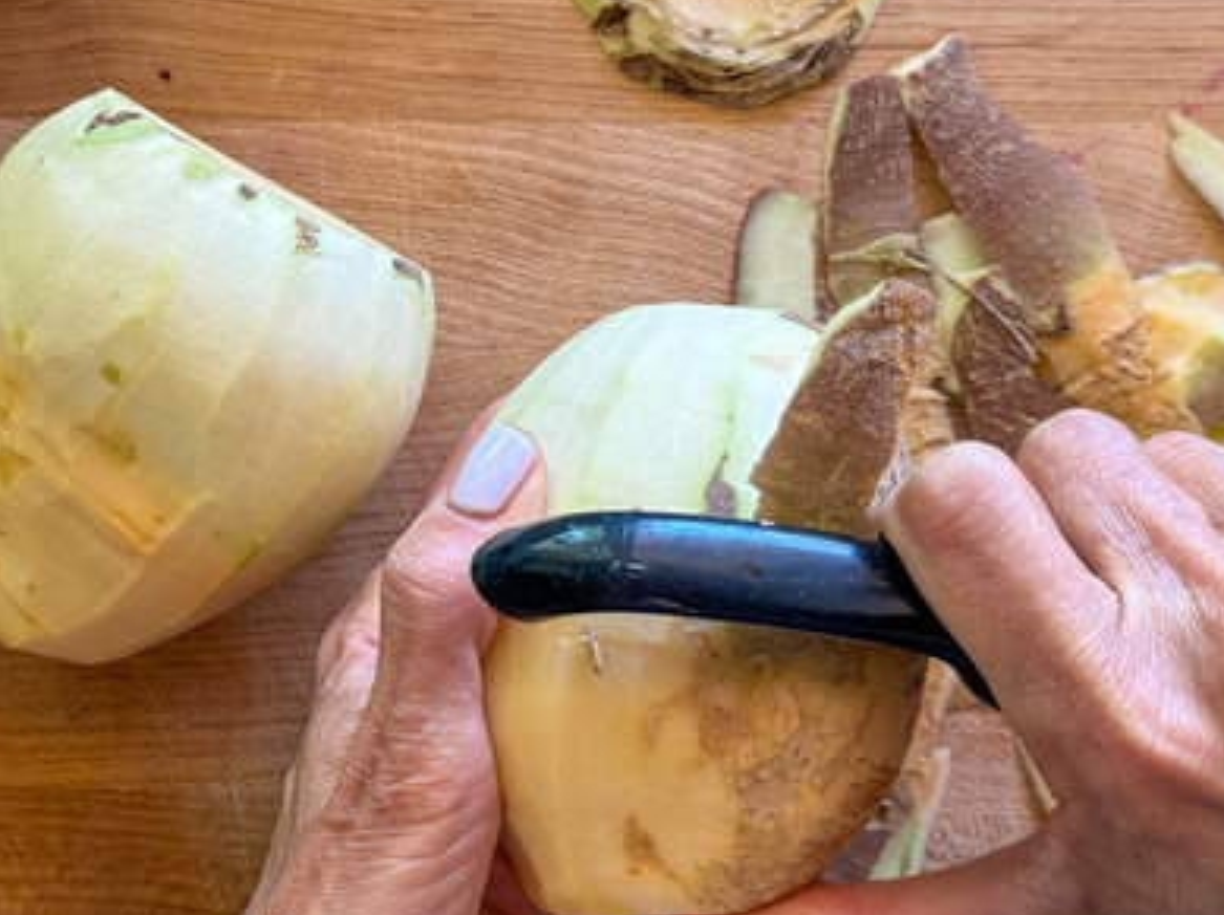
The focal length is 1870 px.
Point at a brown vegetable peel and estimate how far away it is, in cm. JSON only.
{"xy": [1043, 240], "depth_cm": 37.5}
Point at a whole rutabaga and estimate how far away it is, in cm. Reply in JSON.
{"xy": [146, 388], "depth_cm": 32.3}
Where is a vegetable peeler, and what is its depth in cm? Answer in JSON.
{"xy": [766, 580], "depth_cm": 25.8}
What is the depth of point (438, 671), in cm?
29.8
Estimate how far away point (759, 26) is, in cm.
38.7
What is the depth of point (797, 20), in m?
0.387
